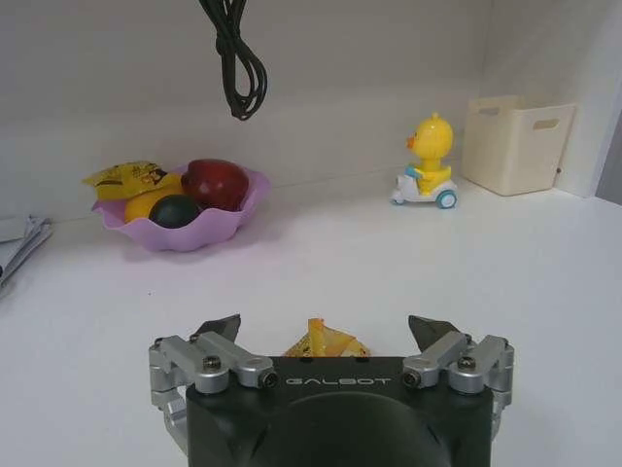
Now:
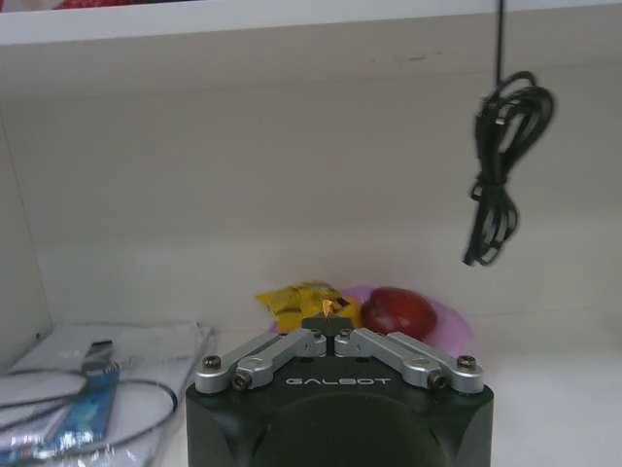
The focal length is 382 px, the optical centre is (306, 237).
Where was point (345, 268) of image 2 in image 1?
[172, 148]
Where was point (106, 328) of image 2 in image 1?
out of view
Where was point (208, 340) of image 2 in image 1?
[42, 227]
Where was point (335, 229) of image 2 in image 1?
[155, 110]
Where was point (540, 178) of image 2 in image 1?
[335, 57]
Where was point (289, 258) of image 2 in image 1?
[114, 142]
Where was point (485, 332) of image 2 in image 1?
[298, 194]
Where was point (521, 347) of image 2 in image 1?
[322, 201]
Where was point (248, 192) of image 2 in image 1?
[54, 74]
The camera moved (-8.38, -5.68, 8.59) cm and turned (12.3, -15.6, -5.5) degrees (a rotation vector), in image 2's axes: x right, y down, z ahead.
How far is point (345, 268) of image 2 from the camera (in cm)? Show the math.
In image 1: (172, 148)
Lens distortion: small
With the camera's turn undone = (172, 148) rotated by (-12.3, 15.6, 5.5) degrees = (288, 228)
Parallax in x = 288 − 345 = -57 px
Pixels from centre = 288 − 306 = -18 px
Depth = (focal length × move right − pixels from centre × move ahead) / parallax = (382 × (-8.38) − (-18) × 8.59) / (-57) = (-3201.16 − (-154.62)) / (-57) = -3046.54 / (-57) = 53.4 cm
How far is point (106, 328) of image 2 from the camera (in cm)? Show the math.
In image 1: out of view, so can't triangulate
Estimated depth ≈ 51.8 cm
